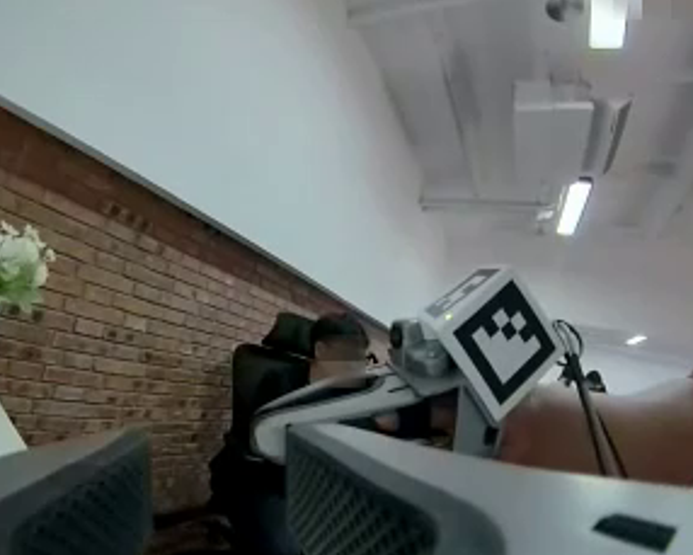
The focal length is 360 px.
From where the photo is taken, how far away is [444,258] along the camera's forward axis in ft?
16.739

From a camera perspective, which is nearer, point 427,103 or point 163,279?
point 163,279

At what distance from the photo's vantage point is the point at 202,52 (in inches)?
40.90

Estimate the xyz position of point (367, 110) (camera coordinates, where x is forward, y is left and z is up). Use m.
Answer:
(2.378, -0.179, 1.102)

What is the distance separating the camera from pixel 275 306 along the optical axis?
6.160 feet

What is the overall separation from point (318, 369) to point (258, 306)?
1.745ft

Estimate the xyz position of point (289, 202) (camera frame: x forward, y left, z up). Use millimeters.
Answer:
(1636, 247, 341)

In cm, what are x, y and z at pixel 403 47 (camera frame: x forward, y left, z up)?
(235.3, -47.2, 155.0)

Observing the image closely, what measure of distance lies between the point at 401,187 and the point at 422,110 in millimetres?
664

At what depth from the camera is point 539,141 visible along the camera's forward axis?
8.350 ft

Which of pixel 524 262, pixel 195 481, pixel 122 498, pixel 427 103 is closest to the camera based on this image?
pixel 122 498

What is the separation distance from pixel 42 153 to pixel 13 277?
546 millimetres

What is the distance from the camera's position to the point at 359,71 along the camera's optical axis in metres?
2.238

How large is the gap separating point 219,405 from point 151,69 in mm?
1421

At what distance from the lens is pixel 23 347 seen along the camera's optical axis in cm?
74.1

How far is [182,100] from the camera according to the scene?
1.000 meters

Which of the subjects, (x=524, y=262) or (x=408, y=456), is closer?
(x=408, y=456)

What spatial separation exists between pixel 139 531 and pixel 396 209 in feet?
10.286

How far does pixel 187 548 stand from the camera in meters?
1.322

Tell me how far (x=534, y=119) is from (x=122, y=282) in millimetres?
2608

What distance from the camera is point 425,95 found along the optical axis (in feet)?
9.140

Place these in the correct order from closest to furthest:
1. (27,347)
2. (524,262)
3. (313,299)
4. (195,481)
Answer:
(27,347) → (195,481) → (313,299) → (524,262)

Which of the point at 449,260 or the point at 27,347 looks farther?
the point at 449,260
